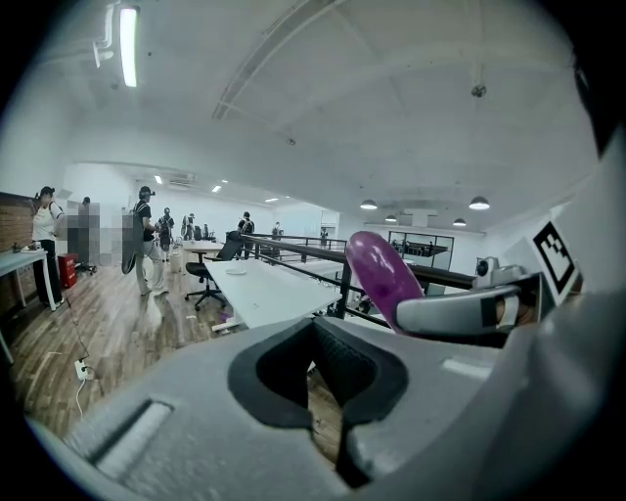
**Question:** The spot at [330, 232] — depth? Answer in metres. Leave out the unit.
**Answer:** 6.74

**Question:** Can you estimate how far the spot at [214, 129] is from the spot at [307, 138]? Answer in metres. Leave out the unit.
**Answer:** 2.17

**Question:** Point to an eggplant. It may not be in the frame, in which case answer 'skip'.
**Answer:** [384, 277]

